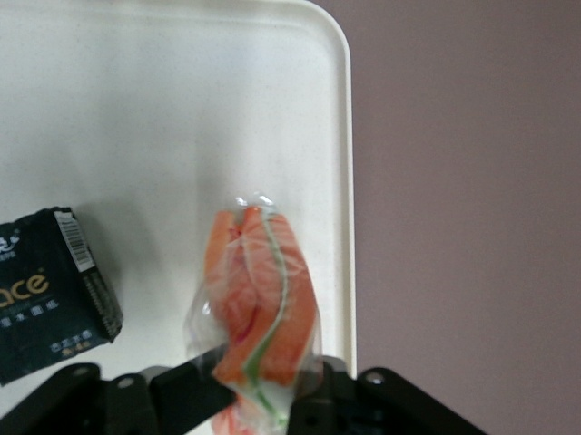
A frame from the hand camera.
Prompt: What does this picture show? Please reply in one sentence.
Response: A black gripper reaches toward an orange item in clear plastic wrapping on a white tray, with a dark packet lying to the left.

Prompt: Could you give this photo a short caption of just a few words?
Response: Gripper over wrapped items on tray

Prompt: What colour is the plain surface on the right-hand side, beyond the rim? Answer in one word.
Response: Mauve

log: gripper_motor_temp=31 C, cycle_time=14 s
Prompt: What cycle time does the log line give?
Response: The log gives a cycle time of 14 s.

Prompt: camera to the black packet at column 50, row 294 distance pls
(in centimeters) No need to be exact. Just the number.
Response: 16

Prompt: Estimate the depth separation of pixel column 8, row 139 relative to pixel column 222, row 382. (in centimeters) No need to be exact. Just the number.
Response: 8

